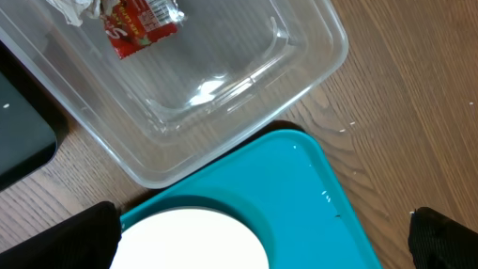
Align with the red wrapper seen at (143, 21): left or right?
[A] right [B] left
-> [B] left
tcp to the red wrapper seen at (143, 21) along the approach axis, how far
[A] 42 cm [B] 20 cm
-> [B] 20 cm
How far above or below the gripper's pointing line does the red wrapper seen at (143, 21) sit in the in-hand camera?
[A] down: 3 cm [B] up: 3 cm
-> [B] up: 3 cm
